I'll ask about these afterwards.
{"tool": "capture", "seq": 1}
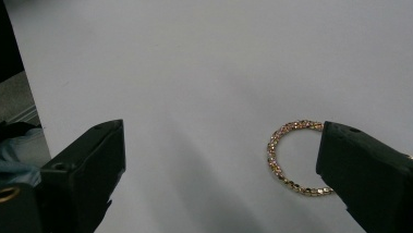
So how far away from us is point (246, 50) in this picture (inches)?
7.3
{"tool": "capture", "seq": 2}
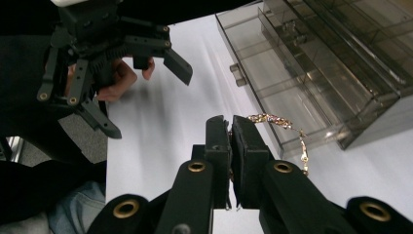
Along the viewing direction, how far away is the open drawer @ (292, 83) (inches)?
11.9
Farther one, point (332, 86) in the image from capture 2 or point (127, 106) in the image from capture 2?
point (127, 106) in the image from capture 2
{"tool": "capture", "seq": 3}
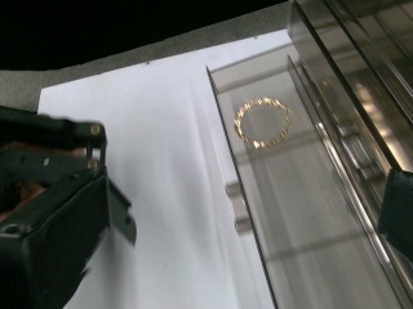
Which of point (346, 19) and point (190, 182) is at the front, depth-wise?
point (346, 19)
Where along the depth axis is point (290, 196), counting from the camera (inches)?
9.0
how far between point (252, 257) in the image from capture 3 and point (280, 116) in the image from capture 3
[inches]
5.2
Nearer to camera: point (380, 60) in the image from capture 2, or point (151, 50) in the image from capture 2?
point (380, 60) in the image from capture 2
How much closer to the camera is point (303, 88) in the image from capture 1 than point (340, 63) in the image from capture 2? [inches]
1.4
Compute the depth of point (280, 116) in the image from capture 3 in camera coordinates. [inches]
10.4
